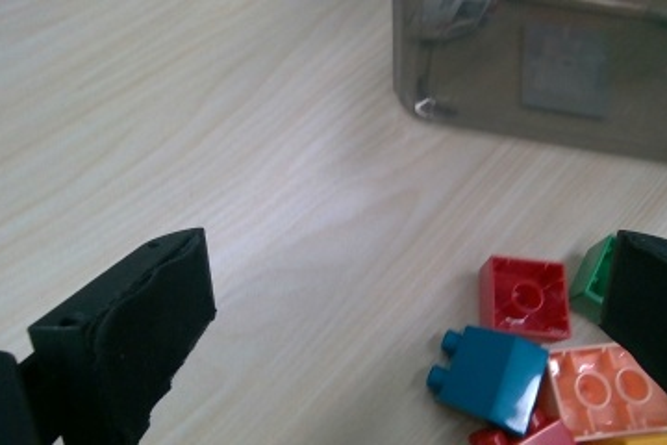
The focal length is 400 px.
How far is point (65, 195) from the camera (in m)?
0.206
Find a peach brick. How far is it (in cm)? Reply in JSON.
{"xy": [604, 390], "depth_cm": 15.2}
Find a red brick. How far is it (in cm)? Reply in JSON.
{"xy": [527, 297], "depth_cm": 17.0}
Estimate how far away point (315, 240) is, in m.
0.198
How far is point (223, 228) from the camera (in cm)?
19.9
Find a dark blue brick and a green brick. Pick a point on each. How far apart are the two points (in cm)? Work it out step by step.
Dark blue brick: at (490, 373), depth: about 14.8 cm
Green brick: at (593, 279), depth: about 16.8 cm
Gap across the image: about 5.9 cm
Depth gap = 16.8 - 14.8 = 2.0 cm
Distance = sqrt(gap across the image^2 + depth gap^2) = sqrt(5.9^2 + 2.0^2) = 6.2 cm
